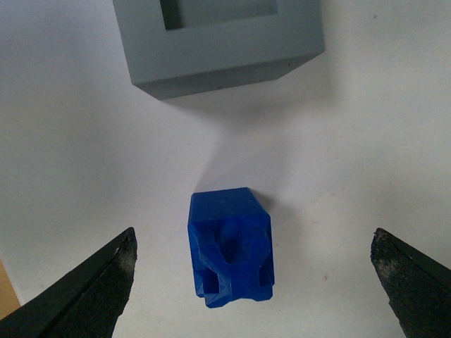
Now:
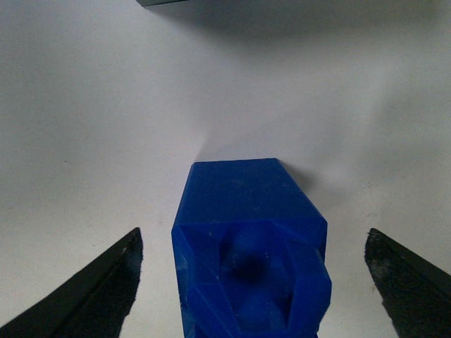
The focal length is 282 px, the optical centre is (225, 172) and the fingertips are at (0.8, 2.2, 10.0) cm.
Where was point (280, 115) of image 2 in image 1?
[247, 159]
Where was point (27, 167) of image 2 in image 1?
[80, 202]
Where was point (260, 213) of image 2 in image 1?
[234, 213]
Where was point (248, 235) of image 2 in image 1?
[229, 226]
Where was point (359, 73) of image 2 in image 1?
[294, 131]
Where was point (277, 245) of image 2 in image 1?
[244, 231]
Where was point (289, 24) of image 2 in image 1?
[248, 105]
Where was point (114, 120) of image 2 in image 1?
[140, 168]
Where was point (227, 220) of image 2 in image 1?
[216, 217]
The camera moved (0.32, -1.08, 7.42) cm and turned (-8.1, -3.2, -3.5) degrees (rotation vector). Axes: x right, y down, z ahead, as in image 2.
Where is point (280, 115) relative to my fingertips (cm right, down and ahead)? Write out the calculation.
Same point in image 1: (247, 159)
Lens distortion: small
With the camera's turn undone = (247, 159) rotated by (8.1, 3.2, 3.5) degrees = (265, 120)
Shift in x = 265 - 280 = -15 px
Pixels from centre = 265 - 225 = 40 px
Depth = (focal length · move right - pixels from centre · move ahead) / shift = (282 · 0.32 - 40 · 7.42) / (-15) = (90.24 - 296.8) / (-15) = -206.56 / (-15) = 13.8 cm
Right of the camera = (x - centre x) · depth / focal length = (280 - 225) · 13.8 / 282 = 2.7 cm
Down from the camera = (y - centre y) · depth / focal length = (115 - 172) · 13.8 / 282 = -2.8 cm
Offset = (right, down, depth) - fingertips = (2.7, -2.8, 13.8) - (0.8, 2.2, 10.0) = (1.9, -5.0, 3.8) cm
Is that point where the fingertips would close? no
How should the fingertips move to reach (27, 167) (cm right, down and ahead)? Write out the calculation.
Same point in image 1: (80, 202)
Lens distortion: small
With the camera's turn undone = (80, 202) rotated by (8.1, 3.2, 3.5) degrees = (99, 154)
Shift in x = 99 - 27 = 72 px
Pixels from centre = 99 - 225 = -126 px
Depth = (focal length · move right - pixels from centre · move ahead) / shift = (282 · 0.32 - (-126) · 7.42) / 72 = (90.24 - (-934.92)) / 72 = 1025.16 / 72 = 14.2 cm
Right of the camera ≈ -10.1 cm
Down from the camera ≈ -0.3 cm
Offset = (right, down, depth) - fingertips = (-10.1, -0.3, 14.2) - (0.8, 2.2, 10.0) = (-10.9, -2.5, 4.2) cm
Is that point where the fingertips would close? no
